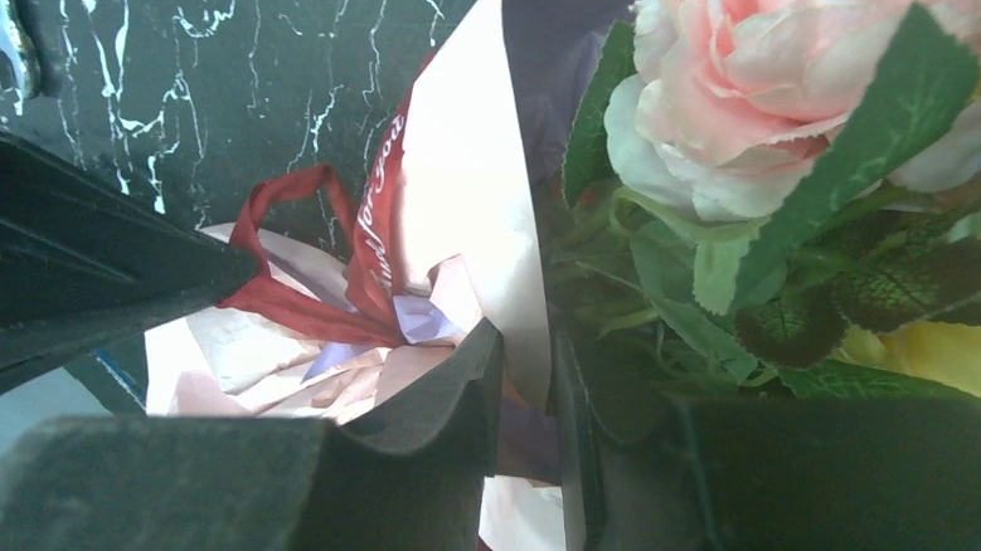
- In the camera's view, should the gripper head left or right to get from the bouquet seen at 776,157 to the yellow rose seen at 969,356? Return JSON.
- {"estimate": "right"}
- Is the yellow rose seen at 969,356 neither right of the centre nor in the exact middle of the photo? Return JSON.
- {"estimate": "no"}
